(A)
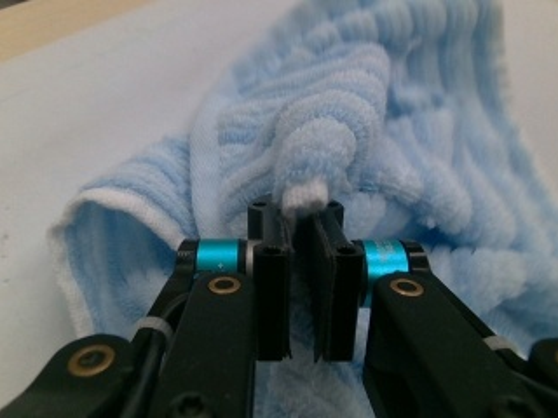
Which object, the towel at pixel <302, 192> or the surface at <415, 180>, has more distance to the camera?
surface at <415, 180>
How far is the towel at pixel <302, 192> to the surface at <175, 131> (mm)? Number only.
96
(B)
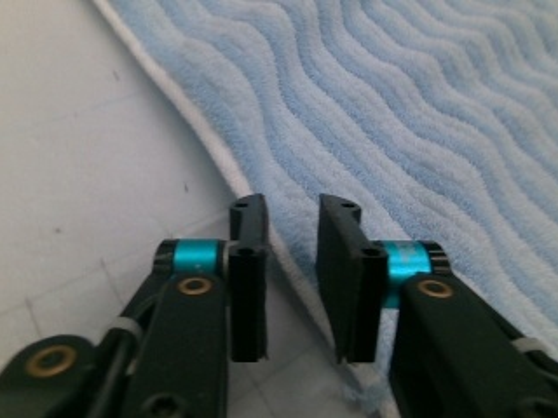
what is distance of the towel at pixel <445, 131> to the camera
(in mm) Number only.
152
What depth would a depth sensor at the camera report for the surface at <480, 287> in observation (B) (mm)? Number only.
105
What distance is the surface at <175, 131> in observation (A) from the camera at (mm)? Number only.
175
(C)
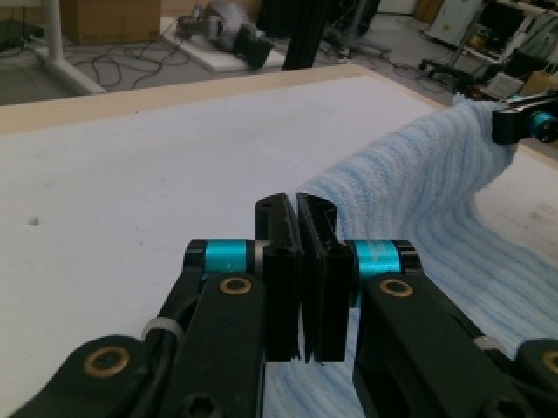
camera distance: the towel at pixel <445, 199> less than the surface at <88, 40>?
yes
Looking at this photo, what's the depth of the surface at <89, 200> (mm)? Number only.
222
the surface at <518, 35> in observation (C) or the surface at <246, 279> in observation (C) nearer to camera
surface at <246, 279> in observation (C)
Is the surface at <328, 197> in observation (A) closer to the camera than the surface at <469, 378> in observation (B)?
no
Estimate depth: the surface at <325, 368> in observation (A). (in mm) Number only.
95
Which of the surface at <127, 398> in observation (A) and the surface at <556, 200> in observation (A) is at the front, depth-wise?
surface at <127, 398> in observation (A)
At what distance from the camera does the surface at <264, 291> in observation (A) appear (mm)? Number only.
82
